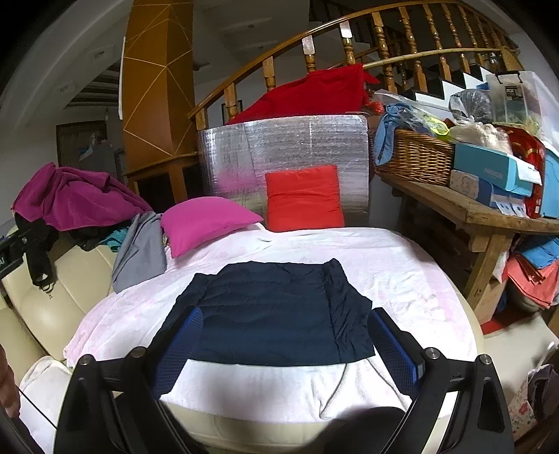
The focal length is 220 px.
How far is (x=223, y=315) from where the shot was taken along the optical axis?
1.519ft

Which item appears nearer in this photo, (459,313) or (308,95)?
(459,313)

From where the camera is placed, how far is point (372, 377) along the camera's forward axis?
0.335m

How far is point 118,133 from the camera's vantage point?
2.588 metres

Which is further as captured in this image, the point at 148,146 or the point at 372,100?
the point at 148,146

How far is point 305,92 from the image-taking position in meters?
0.950

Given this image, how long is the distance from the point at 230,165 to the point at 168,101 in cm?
54.1

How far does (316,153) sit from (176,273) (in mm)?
932

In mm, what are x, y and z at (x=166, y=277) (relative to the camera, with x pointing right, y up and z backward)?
(-447, -132, -734)

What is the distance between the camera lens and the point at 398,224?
4.147ft

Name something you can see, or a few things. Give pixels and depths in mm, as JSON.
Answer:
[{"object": "pink pillow", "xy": [206, 220], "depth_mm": 810}, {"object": "red cushion", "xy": [304, 199], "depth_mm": 1086}, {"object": "silver foil panel", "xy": [280, 154], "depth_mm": 1127}, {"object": "white blanket", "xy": [402, 265], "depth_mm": 653}, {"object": "wooden bench", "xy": [465, 206], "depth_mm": 426}, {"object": "wicker basket", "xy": [412, 157], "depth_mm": 696}]

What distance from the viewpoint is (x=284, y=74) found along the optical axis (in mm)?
2576

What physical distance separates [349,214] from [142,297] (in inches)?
46.44

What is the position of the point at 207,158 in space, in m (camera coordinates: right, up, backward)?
(-0.452, 0.508, -1.157)

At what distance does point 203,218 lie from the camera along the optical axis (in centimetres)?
81.0

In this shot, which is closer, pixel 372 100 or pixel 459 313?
pixel 459 313

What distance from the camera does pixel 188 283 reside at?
67.6cm

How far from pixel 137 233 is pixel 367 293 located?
0.954m
